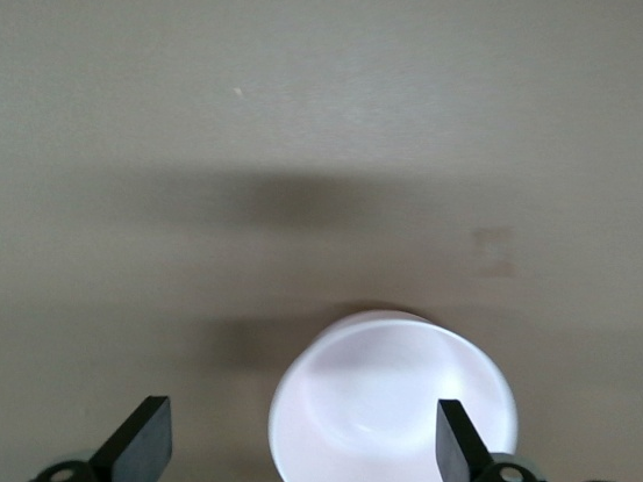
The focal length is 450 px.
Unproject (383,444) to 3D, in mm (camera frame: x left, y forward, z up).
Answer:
(-38, 274, -124)

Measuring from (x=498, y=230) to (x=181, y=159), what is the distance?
0.581 feet

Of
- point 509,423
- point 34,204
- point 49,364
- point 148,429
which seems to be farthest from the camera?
point 49,364

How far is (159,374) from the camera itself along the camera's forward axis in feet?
0.885

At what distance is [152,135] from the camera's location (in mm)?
241

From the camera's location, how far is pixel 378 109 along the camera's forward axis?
23.5cm

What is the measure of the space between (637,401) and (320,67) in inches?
10.69

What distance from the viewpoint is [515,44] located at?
0.227m

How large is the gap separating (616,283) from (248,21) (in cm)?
24.9

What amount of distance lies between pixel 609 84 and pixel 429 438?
0.224 m

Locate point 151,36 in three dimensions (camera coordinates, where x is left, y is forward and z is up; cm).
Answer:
(8.7, 23.0, 10.5)

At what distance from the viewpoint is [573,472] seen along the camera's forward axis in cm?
27.9

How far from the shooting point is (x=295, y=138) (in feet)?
0.786

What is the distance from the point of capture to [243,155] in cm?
24.2

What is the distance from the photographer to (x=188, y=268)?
25.6 centimetres

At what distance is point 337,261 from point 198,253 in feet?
0.256

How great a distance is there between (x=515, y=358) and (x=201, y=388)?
18.8cm

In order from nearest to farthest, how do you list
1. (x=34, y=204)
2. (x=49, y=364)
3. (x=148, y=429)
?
(x=148, y=429) → (x=34, y=204) → (x=49, y=364)

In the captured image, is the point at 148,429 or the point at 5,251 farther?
the point at 5,251

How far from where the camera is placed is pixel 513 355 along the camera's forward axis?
0.863ft

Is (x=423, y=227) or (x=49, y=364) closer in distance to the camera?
(x=423, y=227)

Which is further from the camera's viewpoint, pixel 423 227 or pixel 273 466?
pixel 273 466

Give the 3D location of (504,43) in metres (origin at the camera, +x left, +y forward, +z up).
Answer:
(-0.094, 0.227, 0.102)
